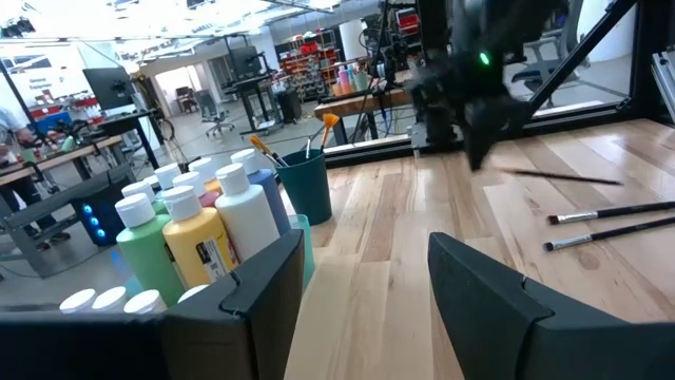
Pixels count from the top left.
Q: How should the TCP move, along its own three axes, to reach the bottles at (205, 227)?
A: Left: 0.120m, down: 0.065m, forward: 0.153m.
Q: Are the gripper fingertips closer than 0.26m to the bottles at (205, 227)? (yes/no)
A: Yes.
